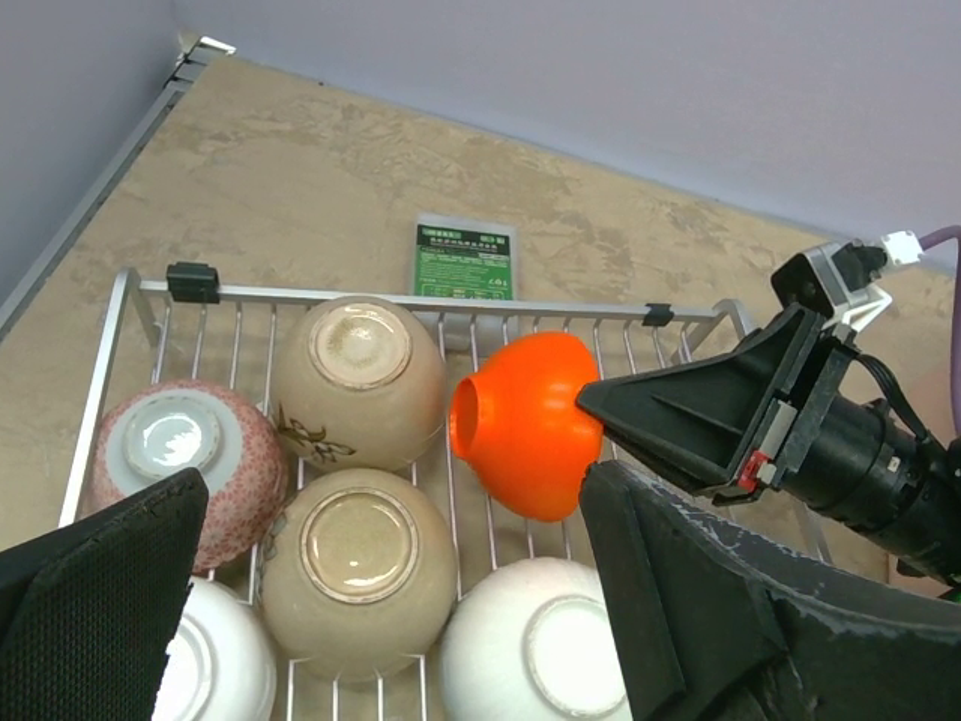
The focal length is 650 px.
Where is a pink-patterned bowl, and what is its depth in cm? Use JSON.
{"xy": [183, 427], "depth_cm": 33.9}
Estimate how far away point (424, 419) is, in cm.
38.5
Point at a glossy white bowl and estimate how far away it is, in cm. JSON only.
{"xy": [529, 645], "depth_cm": 30.3}
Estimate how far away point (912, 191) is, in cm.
61.4
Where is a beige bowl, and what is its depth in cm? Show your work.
Position in the image: (356, 586)
Endpoints: (357, 469), (357, 679)
Span in the image = 679 - 469 = 210 px
Real span ≈ 10.6 cm
Depth = focal length · real span / span in the image = 650 · 10.6 / 210 = 32.8 cm
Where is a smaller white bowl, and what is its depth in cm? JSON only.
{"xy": [219, 679], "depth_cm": 29.3}
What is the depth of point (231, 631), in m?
0.306
